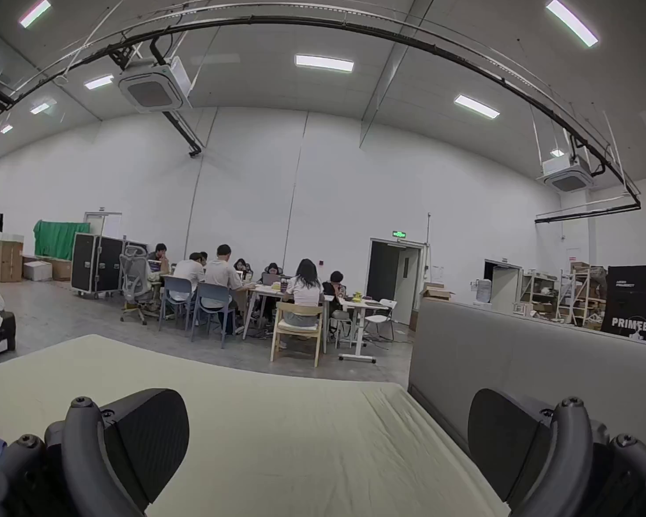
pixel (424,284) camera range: 636.4 centimeters.
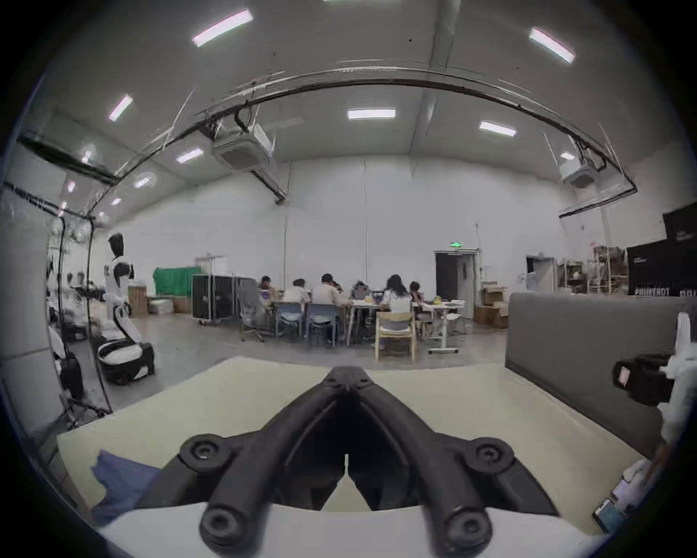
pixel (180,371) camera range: 181.4 centimeters.
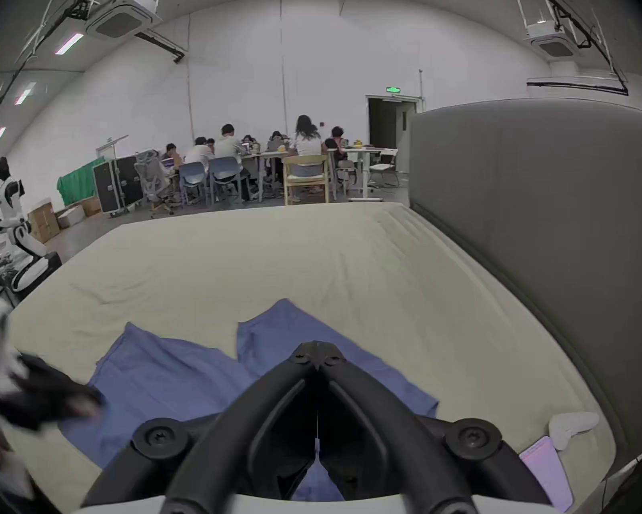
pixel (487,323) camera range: 40.5 centimeters.
